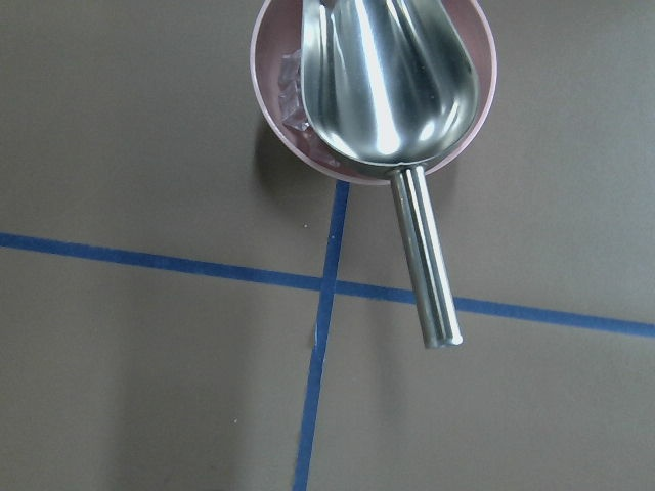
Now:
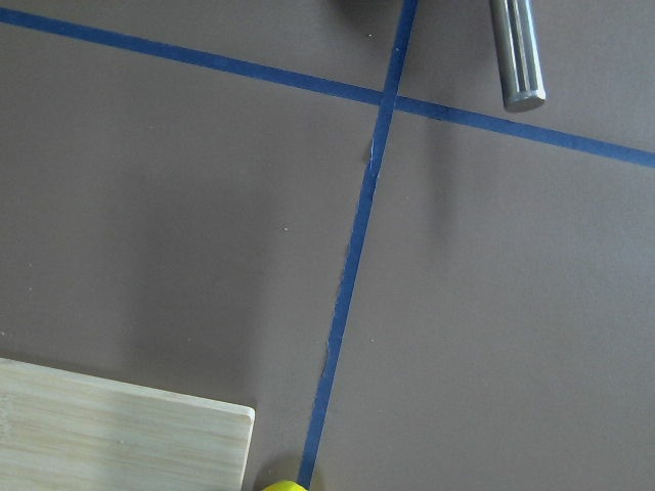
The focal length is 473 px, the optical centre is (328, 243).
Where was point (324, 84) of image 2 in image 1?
[265, 275]
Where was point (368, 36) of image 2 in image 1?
[305, 226]
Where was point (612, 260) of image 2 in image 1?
[558, 422]
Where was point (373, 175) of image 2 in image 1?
[319, 359]
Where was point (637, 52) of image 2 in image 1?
[559, 221]
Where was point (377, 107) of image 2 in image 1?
[318, 293]
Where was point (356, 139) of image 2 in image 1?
[300, 326]
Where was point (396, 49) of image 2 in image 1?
[332, 237]
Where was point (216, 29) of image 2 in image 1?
[157, 230]
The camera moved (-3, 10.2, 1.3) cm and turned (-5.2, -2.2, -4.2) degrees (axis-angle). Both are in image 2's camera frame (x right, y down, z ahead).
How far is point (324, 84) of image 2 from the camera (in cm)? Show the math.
Same point in image 1: (265, 275)
Lens distortion: small
With the camera's turn undone = (265, 275) rotated by (5.2, 2.2, 4.2) degrees = (283, 228)
Shift in y = 228 - 84 = 144 px
Pixels from centre = 228 - 243 = -15 px
Depth = (focal length * move down - pixels from centre * move ahead) / shift = (473 * 10.2 - (-15) * 1.3) / 144 = (4824.6 - (-19.5)) / 144 = 4844.1 / 144 = 33.6 cm
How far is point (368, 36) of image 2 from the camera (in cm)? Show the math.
Same point in image 1: (305, 226)
Lens distortion: small
With the camera's turn undone = (305, 226) rotated by (5.2, 2.2, 4.2) degrees = (326, 182)
Shift in y = 182 - 36 = 146 px
Pixels from centre = 182 - 243 = -61 px
Depth = (focal length * move down - pixels from centre * move ahead) / shift = (473 * 10.2 - (-61) * 1.3) / 146 = (4824.6 - (-79.3)) / 146 = 4903.9 / 146 = 33.6 cm
